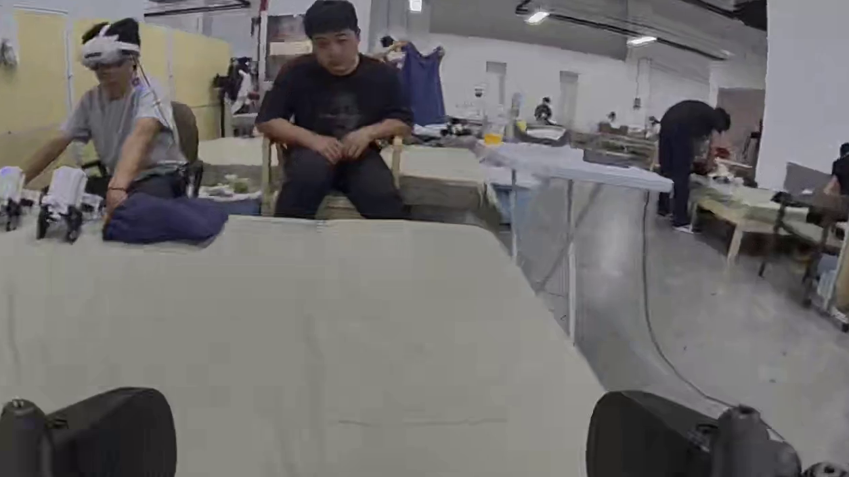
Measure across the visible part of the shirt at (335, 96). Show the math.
True size ≈ 54.8 cm
Edge pixels: (267, 95), (403, 98)
Size in the image = √((403 − 267)² + (98 − 95)²) = 136 px
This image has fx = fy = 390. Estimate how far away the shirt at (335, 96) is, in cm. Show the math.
Distance from the camera = focal length × true size ÷ size in the image = 390 × 54.8 ÷ 136 = 157.1 cm
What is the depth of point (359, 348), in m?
0.53
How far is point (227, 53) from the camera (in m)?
3.36
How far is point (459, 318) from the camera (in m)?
0.62
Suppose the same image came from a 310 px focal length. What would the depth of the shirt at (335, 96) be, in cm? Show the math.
Distance from the camera = focal length × true size ÷ size in the image = 310 × 54.8 ÷ 136 = 124.9 cm
